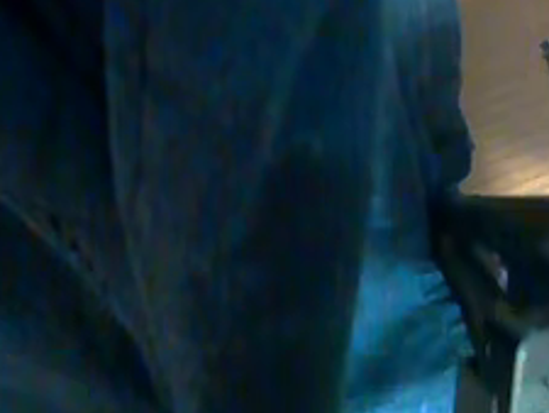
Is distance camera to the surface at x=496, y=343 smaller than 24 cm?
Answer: Yes.
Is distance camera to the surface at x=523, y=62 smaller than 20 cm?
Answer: No.
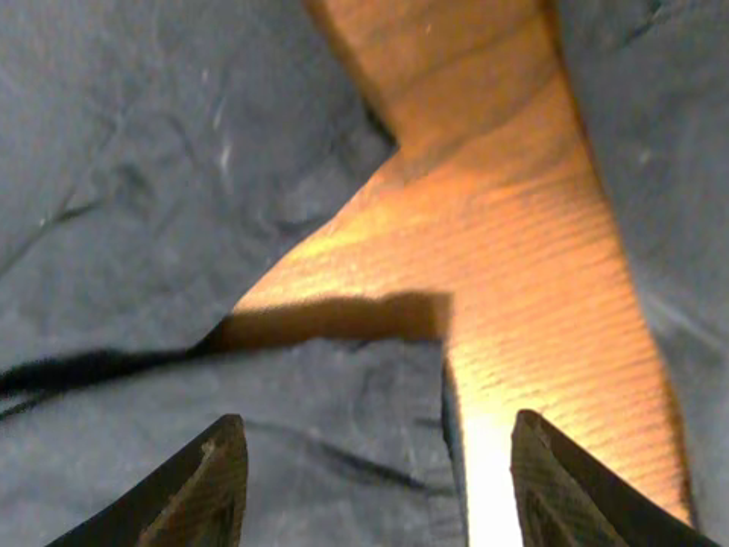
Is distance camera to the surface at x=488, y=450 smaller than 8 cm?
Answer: No.
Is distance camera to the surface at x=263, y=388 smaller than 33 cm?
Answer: Yes.
